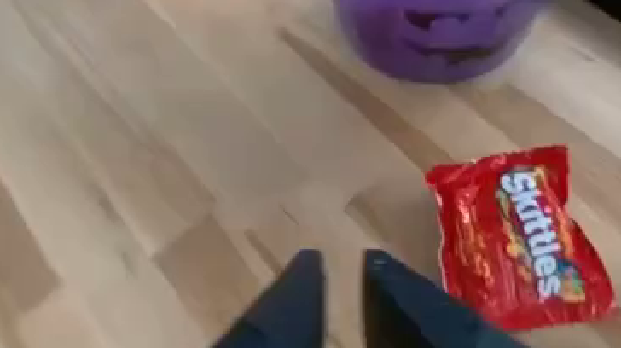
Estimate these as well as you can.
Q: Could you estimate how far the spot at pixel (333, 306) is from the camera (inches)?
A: 10.2 inches.
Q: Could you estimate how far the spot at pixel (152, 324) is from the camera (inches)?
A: 10.5 inches.
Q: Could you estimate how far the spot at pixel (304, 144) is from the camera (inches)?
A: 11.8 inches.
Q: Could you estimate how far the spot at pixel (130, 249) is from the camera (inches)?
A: 11.2 inches.
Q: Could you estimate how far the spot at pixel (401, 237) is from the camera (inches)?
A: 10.6 inches.
